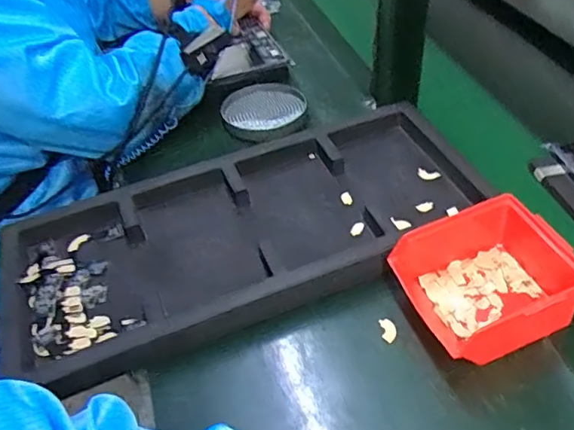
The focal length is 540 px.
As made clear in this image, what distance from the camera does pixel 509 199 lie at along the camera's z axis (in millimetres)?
492

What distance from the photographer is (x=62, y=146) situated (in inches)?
28.51

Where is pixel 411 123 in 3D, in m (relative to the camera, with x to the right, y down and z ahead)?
(0.155, -0.113, 0.666)

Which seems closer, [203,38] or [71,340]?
[71,340]

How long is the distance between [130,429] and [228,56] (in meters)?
0.613

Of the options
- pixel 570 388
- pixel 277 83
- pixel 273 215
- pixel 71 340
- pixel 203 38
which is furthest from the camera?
pixel 277 83

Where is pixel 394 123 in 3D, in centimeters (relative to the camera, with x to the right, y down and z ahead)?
(13.4, -11.3, 66.6)

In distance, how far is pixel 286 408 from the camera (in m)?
0.445

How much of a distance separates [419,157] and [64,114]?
41.2cm

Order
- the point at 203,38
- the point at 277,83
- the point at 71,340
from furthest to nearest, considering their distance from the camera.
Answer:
the point at 277,83, the point at 203,38, the point at 71,340

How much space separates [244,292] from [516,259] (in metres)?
0.269

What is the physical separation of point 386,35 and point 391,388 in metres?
0.415

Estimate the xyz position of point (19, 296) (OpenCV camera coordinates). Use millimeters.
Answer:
(-253, 78, 547)

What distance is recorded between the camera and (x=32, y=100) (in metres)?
0.639

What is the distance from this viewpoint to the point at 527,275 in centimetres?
50.2

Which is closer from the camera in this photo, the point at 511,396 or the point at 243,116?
the point at 511,396

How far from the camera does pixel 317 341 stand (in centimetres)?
48.9

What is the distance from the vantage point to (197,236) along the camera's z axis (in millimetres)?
601

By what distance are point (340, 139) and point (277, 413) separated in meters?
0.346

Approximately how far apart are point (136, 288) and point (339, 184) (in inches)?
9.66

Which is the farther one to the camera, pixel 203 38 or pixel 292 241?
pixel 203 38

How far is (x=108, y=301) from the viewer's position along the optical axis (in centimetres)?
53.5

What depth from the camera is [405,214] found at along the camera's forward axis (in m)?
0.579
